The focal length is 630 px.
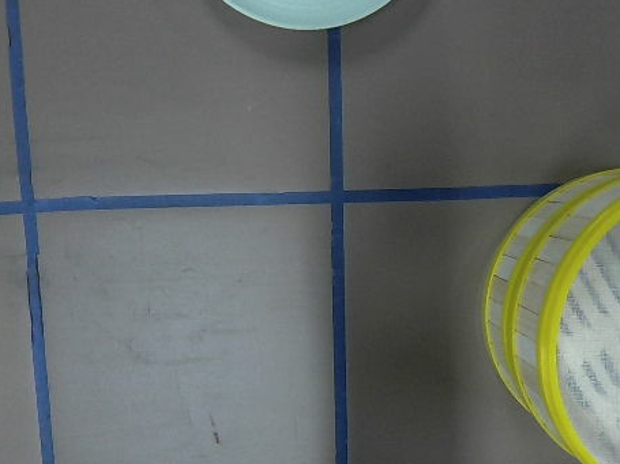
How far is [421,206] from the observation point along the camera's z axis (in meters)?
0.501

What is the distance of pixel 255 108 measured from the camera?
494 mm

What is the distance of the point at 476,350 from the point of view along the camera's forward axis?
1.674 ft

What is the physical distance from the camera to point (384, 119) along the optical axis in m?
0.496

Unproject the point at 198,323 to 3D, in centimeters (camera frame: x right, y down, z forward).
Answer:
(-9.0, 7.4, 50.5)

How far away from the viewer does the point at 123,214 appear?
499mm

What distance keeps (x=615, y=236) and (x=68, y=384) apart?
42.6 centimetres

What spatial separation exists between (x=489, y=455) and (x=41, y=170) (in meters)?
0.429

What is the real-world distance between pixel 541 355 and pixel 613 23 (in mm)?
276

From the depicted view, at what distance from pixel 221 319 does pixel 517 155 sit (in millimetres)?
269

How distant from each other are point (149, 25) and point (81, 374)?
281 mm

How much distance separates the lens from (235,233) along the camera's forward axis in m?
0.501

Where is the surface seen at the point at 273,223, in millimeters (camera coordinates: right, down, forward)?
(-29, -6, 501)

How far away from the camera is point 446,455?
51.6cm

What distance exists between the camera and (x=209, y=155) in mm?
496

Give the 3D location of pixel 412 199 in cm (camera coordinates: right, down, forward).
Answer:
(8.1, -2.6, 50.1)

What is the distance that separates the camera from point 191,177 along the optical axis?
497 mm

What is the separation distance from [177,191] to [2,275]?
156mm
